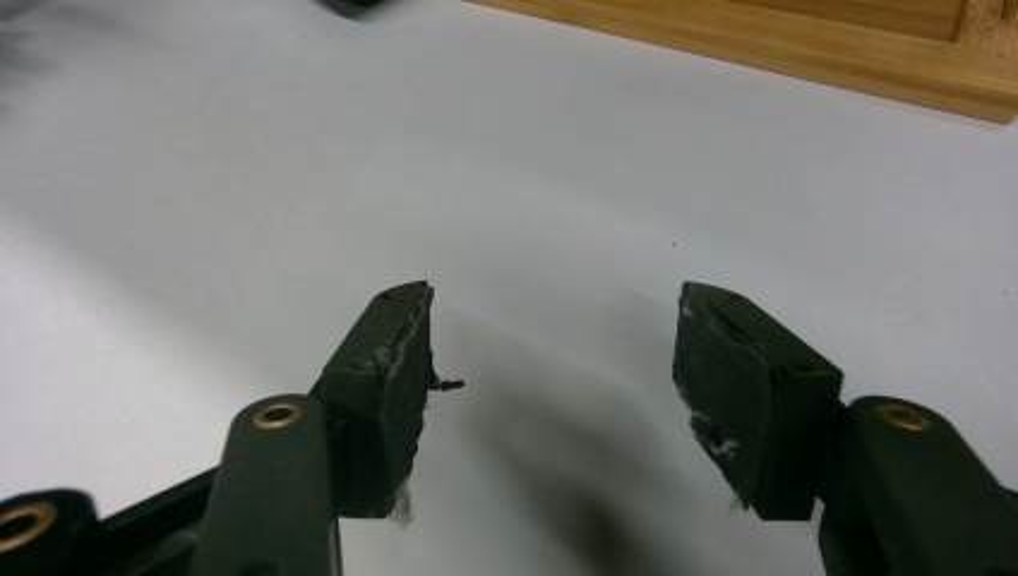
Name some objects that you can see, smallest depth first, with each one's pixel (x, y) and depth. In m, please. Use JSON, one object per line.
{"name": "black object", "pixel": [901, 490], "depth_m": 0.064}
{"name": "black object", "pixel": [291, 466], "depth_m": 0.069}
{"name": "wooden tray", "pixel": [954, 56], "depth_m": 0.158}

